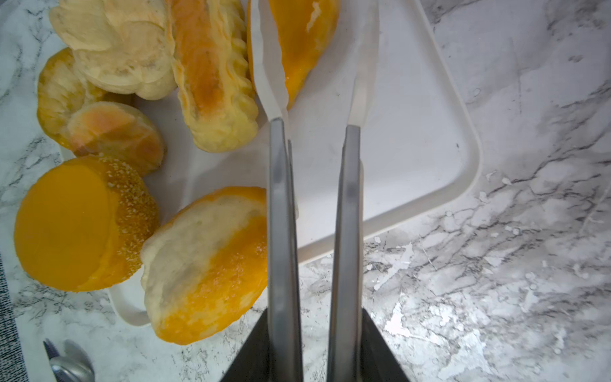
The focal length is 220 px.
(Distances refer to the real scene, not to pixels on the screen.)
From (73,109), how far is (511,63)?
38.5 centimetres

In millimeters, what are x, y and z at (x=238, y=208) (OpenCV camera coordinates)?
(-50, 13, 168)

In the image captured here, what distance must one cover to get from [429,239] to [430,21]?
16.0cm

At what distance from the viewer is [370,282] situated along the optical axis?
190 mm

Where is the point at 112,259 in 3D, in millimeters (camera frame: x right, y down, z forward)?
(-150, 50, 177)

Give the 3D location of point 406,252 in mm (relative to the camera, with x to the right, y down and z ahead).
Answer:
(84, 47, 182)

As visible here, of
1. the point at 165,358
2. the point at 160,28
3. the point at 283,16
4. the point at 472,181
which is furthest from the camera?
the point at 165,358

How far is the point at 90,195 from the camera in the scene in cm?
15.8

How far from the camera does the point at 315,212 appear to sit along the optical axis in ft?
0.65

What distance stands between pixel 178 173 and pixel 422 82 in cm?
23.6

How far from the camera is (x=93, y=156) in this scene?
0.524 feet

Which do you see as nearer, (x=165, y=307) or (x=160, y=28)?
(x=165, y=307)

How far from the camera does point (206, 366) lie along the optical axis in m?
0.24

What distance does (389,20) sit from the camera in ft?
0.57

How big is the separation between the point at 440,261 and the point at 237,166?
0.19m

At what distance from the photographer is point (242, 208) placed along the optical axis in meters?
0.17

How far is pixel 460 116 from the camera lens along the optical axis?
16.5 cm

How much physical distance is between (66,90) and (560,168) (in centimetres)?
42.4

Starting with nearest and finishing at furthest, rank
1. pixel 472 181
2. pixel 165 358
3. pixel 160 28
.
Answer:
1. pixel 472 181
2. pixel 160 28
3. pixel 165 358

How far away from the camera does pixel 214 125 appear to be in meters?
0.17

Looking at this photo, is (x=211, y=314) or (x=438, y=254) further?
(x=438, y=254)

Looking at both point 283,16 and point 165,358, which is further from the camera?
point 165,358
